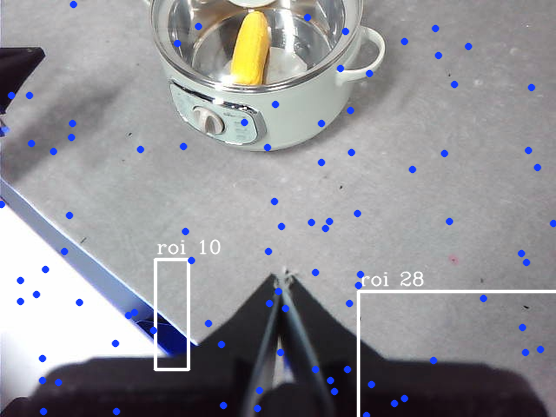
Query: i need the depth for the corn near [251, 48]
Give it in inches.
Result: 19.4 inches
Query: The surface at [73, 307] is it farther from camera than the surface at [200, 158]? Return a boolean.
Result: false
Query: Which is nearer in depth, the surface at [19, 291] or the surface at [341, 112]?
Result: the surface at [19, 291]
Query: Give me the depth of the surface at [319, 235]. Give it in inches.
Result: 18.9 inches
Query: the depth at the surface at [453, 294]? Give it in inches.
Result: 17.6 inches
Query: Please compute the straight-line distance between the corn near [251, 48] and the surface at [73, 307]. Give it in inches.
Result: 14.8 inches
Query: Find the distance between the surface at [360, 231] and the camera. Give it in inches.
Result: 18.9 inches
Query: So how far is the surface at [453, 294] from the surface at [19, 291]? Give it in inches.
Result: 19.8 inches
